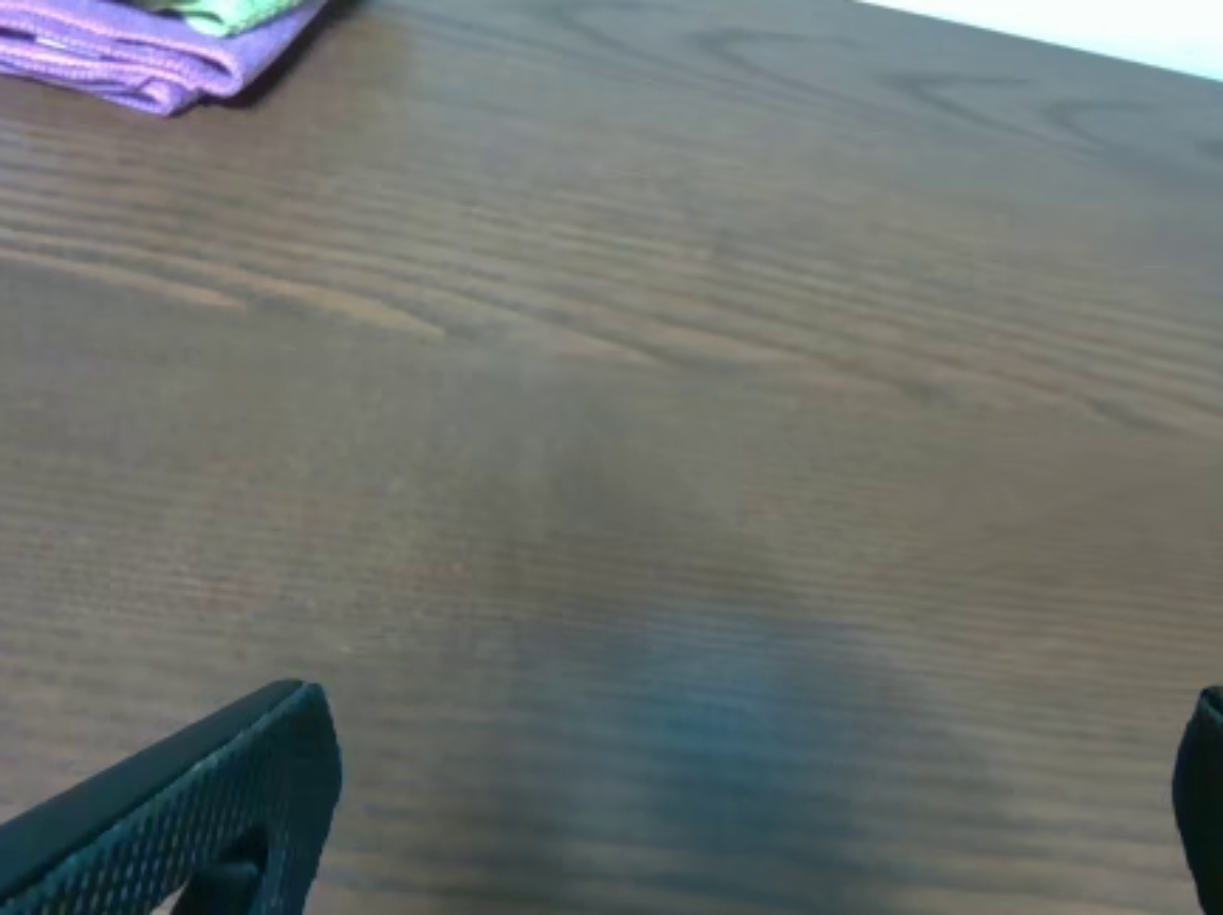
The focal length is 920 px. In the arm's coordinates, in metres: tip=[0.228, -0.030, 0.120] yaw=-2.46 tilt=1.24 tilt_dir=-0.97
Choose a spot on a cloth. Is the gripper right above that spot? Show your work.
Cloth: at (4, 24)
Spot straight below the gripper: below the image
Gap right in the image ~ -0.259 m
Gap up in the image ~ 0.292 m
Image right, in the arm's axes = (cos(yaw), sin(yaw)) = (cos(-2.46), sin(-2.46)) = (-0.777, -0.630)
Image up, in the arm's axes = (-sin(yaw), cos(yaw)) = (0.630, -0.777)
Move = gap right * image right + gap up * image up = -0.259 * (-0.777, -0.630) + 0.292 * (0.630, -0.777) = (0.385, -0.064) m
New position = tip + move = (0.228, -0.030) + (0.385, -0.064) = (0.613, -0.094) m
Distance to move = sqrt(0.385**2 + (-0.064)**2) = 0.390 m
Lined up (within 0.02 m)? 0.390 >= 0.02, so no
